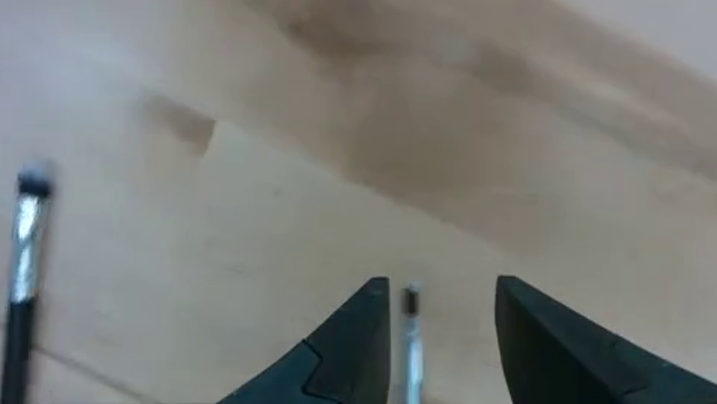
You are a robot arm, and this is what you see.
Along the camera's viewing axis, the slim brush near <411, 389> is 13cm out.
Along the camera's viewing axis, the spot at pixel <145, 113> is 14cm out.
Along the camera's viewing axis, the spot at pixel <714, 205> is 11cm out.
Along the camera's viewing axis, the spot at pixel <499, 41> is 12cm out.
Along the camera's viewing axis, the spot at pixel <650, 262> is 11cm out.
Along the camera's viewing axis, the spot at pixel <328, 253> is 13cm out.
